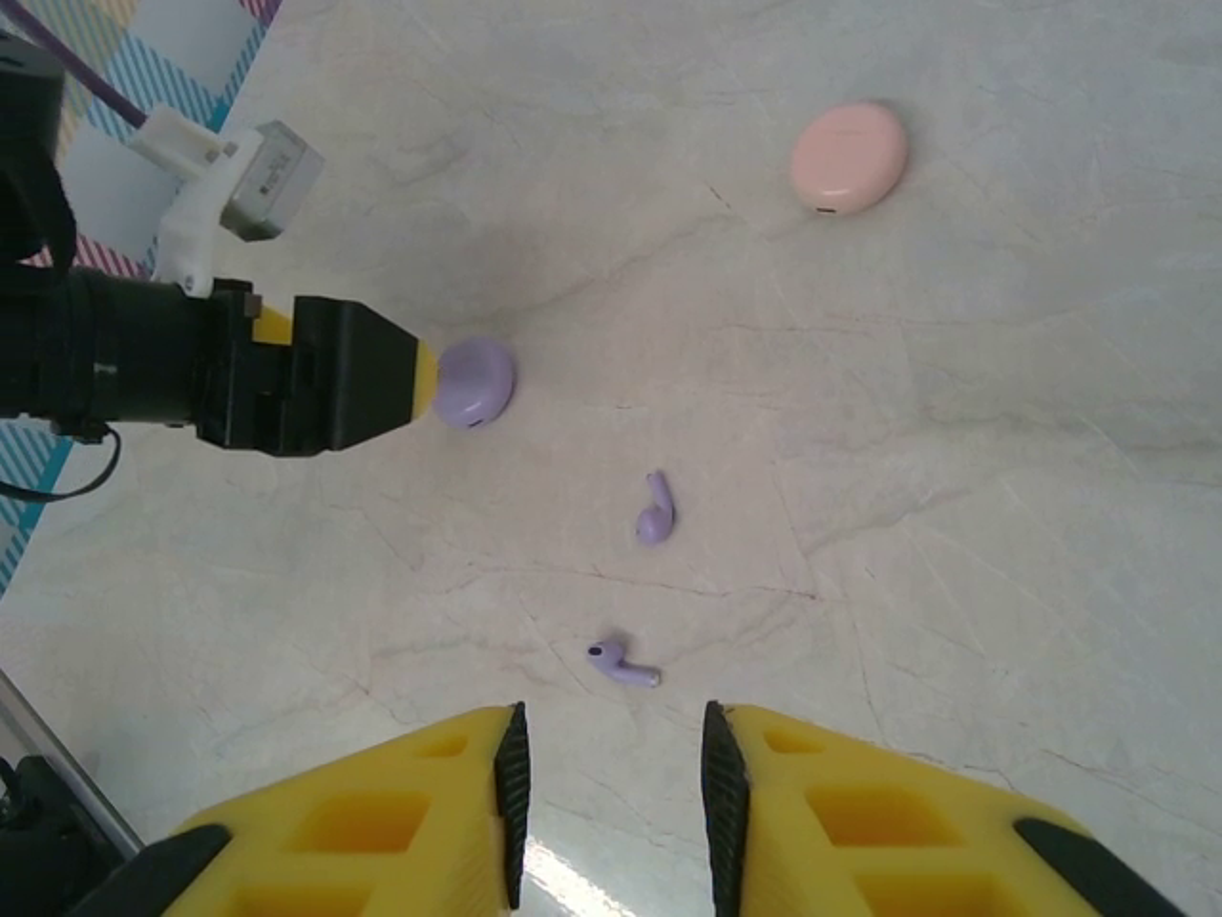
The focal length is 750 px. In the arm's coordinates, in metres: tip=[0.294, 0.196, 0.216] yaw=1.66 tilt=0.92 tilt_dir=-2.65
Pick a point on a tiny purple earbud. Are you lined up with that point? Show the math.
Tiny purple earbud: pixel (604, 654)
Spot straight below the gripper: (884, 743)
Offset right in the picture ≈ -0.105 m
Offset up in the picture ≈ 0.036 m
Picture right, in the arm's axes = (cos(yaw), sin(yaw)) = (cos(1.66), sin(1.66)) = (-0.089, 0.996)
Picture up, in the arm's axes = (-sin(yaw), cos(yaw)) = (-0.996, -0.089)
Move = offset right · picture right + offset up · picture up = -0.105 · (-0.089, 0.996) + 0.036 · (-0.996, -0.089) = (-0.027, -0.108) m
Goal = tip + move = (0.294, 0.196) + (-0.027, -0.108) = (0.267, 0.088) m
Distance to move = √((-0.027)² + (-0.108)²) = 0.111 m
Lined up (within 0.02 m)? 0.111 ≥ 0.02, so no
